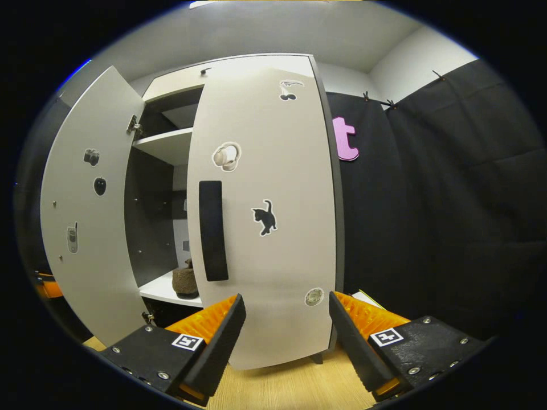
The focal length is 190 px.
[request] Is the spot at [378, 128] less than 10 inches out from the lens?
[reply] no
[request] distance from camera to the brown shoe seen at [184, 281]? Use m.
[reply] 0.339 metres
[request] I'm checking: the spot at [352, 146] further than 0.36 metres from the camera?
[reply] yes
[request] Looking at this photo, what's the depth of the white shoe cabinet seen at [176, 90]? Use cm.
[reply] 34.4 centimetres
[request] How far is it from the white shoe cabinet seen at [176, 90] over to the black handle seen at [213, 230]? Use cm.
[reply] 44.7 centimetres
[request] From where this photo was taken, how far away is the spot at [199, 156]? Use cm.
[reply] 28.0 centimetres
